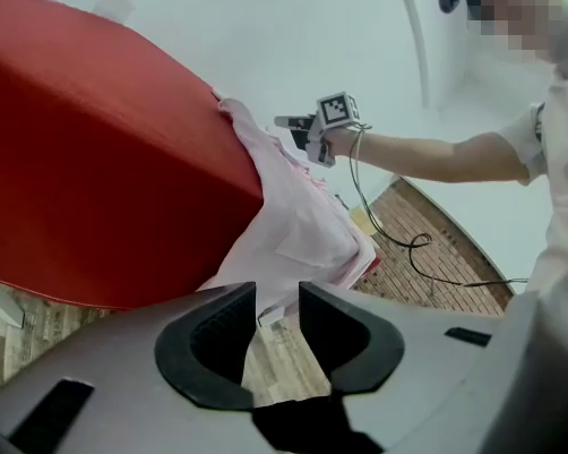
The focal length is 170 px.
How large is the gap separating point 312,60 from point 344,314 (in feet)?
3.424

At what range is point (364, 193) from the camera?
158.7cm

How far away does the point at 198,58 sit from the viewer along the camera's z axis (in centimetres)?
44.5

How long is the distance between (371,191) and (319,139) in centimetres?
149.6

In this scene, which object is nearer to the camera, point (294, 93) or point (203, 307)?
point (203, 307)

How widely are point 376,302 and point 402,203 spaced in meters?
1.867

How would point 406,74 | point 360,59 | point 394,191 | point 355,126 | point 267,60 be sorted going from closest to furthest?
point 355,126
point 267,60
point 360,59
point 406,74
point 394,191

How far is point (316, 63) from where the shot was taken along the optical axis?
2.101 ft

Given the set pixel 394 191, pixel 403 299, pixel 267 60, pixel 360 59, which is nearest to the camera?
pixel 267 60

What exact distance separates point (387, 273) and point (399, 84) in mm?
1631

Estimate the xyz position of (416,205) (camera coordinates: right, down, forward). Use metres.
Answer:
(1.295, -0.170, 1.429)

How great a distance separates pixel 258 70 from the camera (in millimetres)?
585

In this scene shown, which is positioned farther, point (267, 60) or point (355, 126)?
point (267, 60)

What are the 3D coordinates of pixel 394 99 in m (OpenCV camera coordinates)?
(0.898, -0.978, 0.993)

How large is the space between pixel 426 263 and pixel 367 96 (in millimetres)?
1458

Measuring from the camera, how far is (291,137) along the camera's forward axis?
946 mm

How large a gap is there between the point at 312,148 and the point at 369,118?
1114 mm

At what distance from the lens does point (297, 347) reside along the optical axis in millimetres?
1083

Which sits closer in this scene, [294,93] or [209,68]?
[209,68]

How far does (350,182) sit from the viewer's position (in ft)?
5.117

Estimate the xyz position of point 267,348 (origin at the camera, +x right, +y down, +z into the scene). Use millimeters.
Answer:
(-96, 768, 987)

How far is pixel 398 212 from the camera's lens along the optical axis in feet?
5.029

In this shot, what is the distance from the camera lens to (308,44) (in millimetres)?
549
